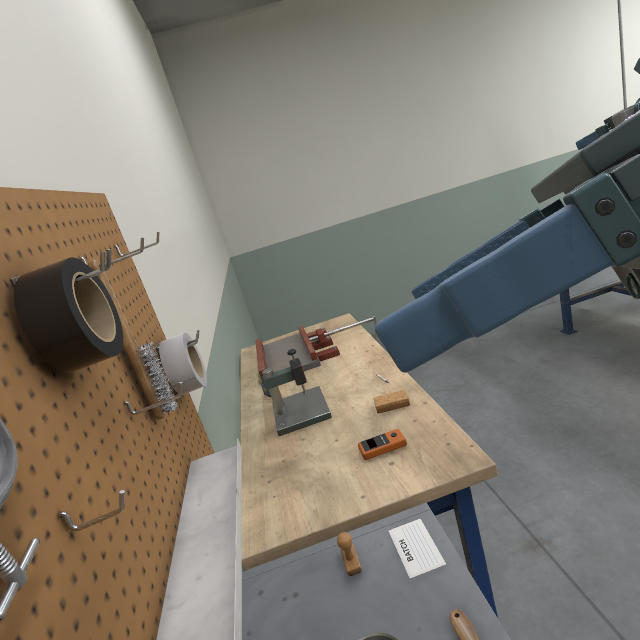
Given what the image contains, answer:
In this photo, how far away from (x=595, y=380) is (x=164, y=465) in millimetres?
2867

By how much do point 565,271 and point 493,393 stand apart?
304.1 centimetres

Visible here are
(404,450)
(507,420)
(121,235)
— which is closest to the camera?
(121,235)

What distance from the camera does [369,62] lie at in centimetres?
385.4

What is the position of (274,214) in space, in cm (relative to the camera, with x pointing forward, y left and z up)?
(405.3, 42.7, 99.1)

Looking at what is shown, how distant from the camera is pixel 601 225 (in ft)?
0.406

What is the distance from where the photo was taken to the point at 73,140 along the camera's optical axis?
0.827 meters

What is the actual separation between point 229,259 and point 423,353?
396.1cm

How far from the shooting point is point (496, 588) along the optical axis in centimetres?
168.4

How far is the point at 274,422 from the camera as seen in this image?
1541mm

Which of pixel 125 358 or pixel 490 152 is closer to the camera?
pixel 125 358

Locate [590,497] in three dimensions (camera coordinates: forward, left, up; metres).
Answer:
(1.948, -1.221, -0.801)

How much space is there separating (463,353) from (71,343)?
11.381ft

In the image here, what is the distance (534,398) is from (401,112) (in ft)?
9.208

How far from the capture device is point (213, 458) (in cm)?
80.7

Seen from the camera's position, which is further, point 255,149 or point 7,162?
point 255,149

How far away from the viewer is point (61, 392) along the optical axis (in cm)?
46.1

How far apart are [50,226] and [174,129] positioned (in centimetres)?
263.5

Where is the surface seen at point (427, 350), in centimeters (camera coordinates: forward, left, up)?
(15.0, -3.7, -1.1)

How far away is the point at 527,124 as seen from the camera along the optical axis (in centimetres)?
424.9

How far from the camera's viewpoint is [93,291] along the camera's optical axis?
0.501 metres

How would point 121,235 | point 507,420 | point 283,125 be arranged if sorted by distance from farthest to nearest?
point 283,125 > point 507,420 > point 121,235

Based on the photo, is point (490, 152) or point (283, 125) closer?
point (283, 125)
